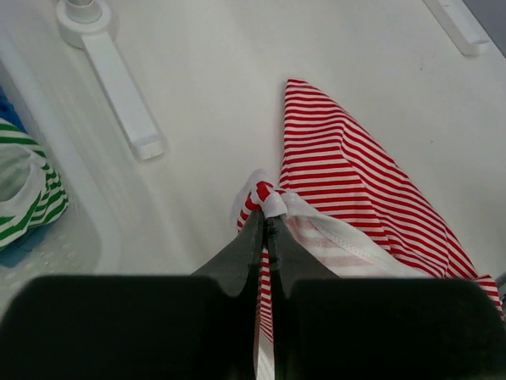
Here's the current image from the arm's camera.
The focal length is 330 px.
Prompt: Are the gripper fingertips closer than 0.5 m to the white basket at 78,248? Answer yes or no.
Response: Yes

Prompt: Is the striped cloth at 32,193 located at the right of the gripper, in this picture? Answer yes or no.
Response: No

